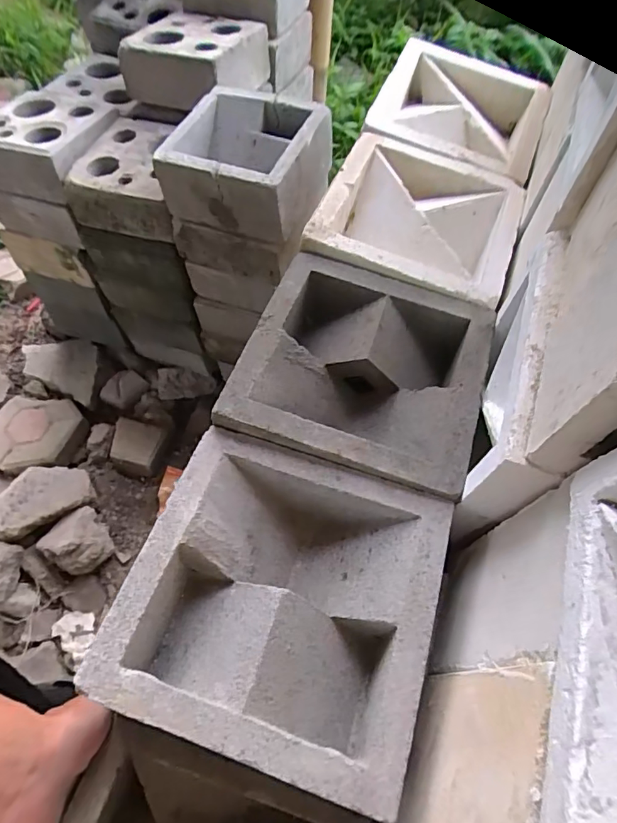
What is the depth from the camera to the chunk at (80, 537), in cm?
98.8
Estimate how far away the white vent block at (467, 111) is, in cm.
65.6
